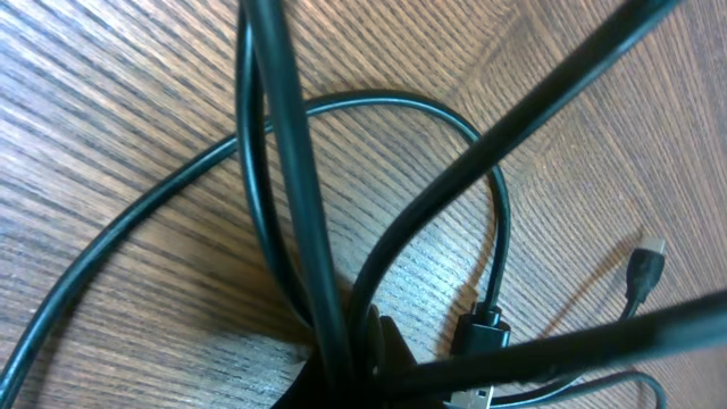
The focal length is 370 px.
Left or right: where is the plug seen at [648, 260] relative to the jaws?
Right
How far does the hand have to reach forward to get level with the plug seen at [648, 260]? (Unit: metres)
Approx. 0.057 m
